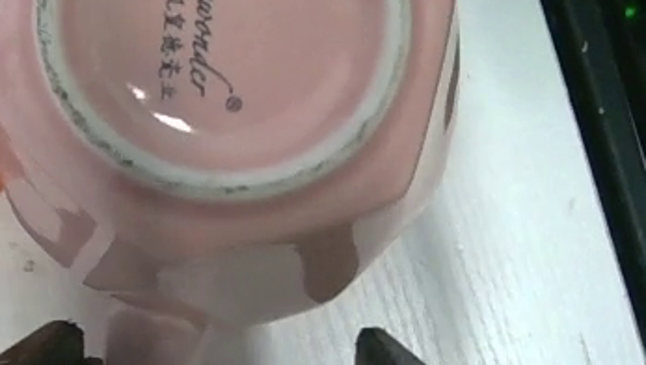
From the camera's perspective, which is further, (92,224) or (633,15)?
(633,15)

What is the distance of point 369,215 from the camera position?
0.107m

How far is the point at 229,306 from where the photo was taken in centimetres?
11.9

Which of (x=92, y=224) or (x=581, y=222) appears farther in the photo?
(x=581, y=222)

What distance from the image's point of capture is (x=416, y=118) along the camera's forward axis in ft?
0.346

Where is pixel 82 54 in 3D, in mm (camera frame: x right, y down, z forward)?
(-30, -16, 98)

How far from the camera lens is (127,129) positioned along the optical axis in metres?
0.098

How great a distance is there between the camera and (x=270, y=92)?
10.1 cm

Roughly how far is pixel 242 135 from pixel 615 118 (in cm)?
15.7

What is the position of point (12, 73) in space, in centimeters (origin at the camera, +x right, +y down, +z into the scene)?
(-3.9, -1.4, 9.9)

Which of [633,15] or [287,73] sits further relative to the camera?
[633,15]

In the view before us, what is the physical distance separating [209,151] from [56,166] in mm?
19

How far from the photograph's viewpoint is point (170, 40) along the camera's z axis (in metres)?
0.101

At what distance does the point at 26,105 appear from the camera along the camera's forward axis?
0.098 metres

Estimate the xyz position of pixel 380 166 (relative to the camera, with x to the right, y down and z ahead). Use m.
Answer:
(0.007, -0.002, 0.104)

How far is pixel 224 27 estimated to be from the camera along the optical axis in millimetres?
102

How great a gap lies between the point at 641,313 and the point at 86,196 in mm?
173

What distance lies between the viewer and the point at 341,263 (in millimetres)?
115

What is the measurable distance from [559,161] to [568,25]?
0.038 metres
